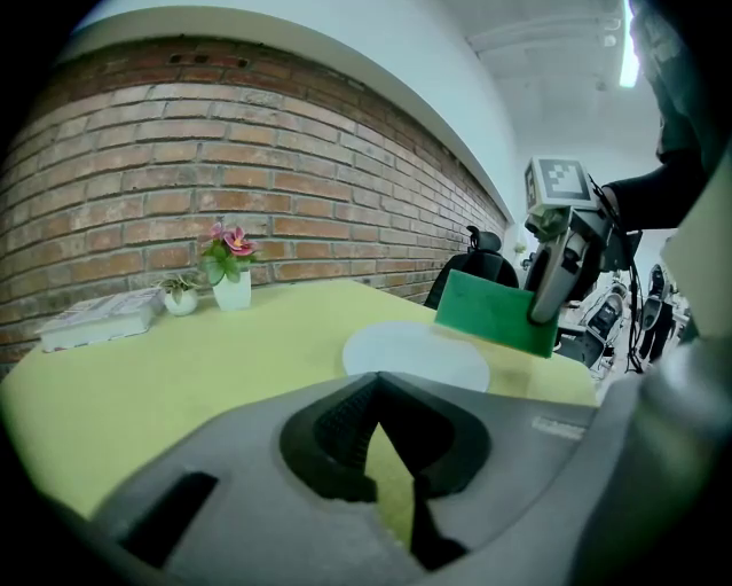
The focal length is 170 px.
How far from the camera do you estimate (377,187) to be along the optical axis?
55.7 cm

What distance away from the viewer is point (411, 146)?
1.961 feet

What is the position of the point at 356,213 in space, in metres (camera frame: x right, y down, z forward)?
(-0.031, -0.260, 0.537)

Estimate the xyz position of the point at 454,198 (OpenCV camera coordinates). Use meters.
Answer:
(0.532, -0.569, 0.899)

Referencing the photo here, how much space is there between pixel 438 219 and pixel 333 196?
23.85 inches

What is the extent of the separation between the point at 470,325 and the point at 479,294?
0.125ft

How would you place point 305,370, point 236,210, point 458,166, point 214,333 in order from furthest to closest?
point 458,166
point 236,210
point 214,333
point 305,370

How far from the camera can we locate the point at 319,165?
41.7 centimetres

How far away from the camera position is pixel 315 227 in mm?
467

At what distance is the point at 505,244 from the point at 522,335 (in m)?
2.724

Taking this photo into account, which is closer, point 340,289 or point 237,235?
point 237,235

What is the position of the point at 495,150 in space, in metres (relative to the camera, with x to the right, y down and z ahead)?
(0.986, -1.091, 0.899)

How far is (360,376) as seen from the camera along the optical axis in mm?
104

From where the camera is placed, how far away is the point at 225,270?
221 millimetres

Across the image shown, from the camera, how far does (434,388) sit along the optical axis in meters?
0.087

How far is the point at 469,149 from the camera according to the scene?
65.3 cm

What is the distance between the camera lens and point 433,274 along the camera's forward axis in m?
0.921

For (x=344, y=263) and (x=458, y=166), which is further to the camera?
(x=458, y=166)

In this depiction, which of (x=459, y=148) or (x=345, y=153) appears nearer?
(x=345, y=153)

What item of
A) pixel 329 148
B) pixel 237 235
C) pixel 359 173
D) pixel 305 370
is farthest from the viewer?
pixel 359 173

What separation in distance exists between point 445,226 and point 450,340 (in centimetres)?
86.8

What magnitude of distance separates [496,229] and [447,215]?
1320 mm

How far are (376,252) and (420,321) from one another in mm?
400
